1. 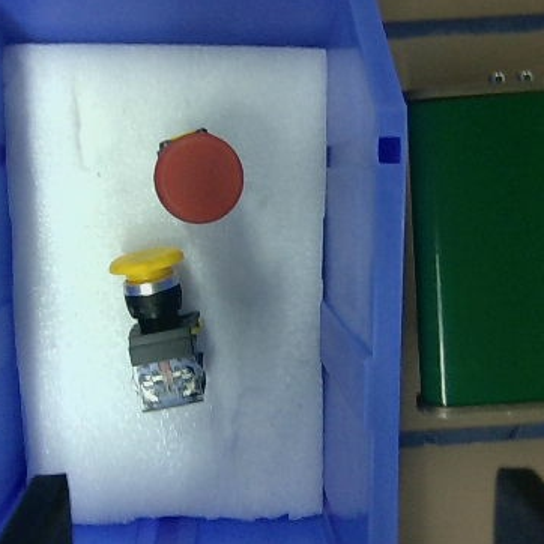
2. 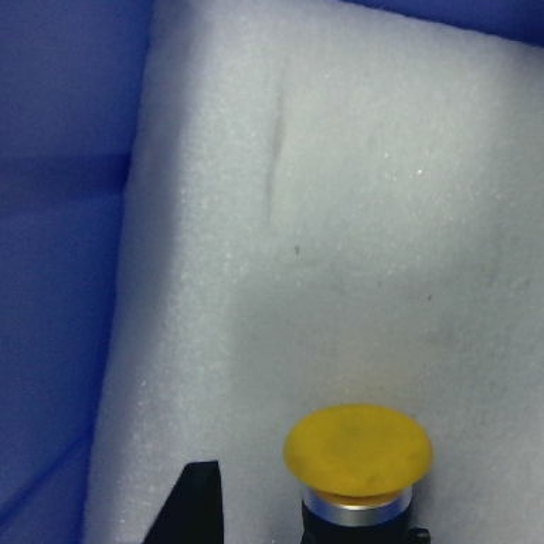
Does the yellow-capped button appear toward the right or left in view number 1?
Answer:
Left
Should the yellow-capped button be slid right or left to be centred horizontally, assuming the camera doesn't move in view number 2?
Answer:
Left
